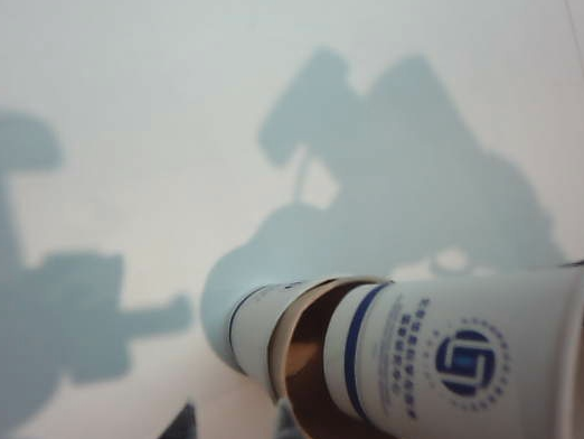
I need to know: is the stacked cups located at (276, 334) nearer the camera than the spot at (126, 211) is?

Yep.

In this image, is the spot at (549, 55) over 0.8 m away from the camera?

Nope.

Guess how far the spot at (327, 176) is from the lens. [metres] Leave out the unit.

0.32

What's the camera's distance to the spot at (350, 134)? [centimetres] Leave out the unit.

33

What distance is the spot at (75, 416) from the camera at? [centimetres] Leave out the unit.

25

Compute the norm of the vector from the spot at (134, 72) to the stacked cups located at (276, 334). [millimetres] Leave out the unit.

162

